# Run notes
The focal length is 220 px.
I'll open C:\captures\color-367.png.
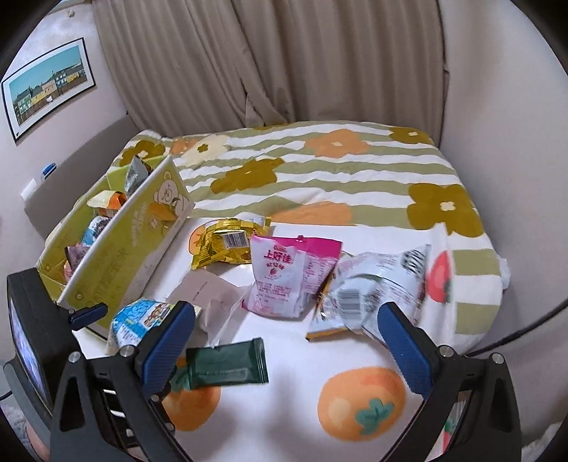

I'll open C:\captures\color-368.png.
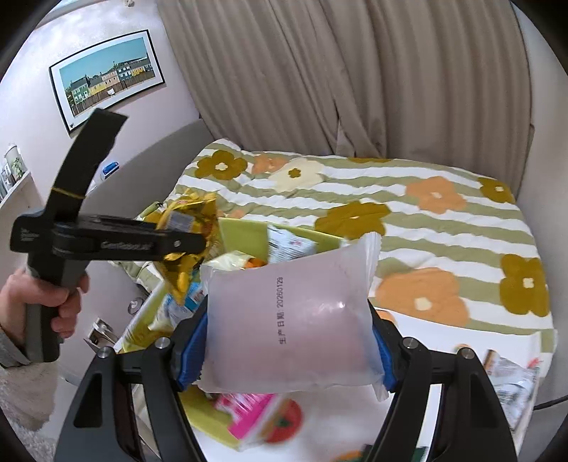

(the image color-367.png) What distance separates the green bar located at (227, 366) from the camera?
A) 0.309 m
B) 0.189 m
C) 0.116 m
B
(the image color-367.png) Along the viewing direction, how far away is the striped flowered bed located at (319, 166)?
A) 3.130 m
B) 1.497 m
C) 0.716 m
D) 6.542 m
C
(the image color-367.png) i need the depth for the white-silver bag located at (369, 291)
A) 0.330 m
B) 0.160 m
B
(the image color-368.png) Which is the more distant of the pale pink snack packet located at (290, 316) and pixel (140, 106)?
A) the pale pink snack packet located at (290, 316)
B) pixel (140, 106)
B
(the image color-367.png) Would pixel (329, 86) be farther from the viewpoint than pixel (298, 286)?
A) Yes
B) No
A
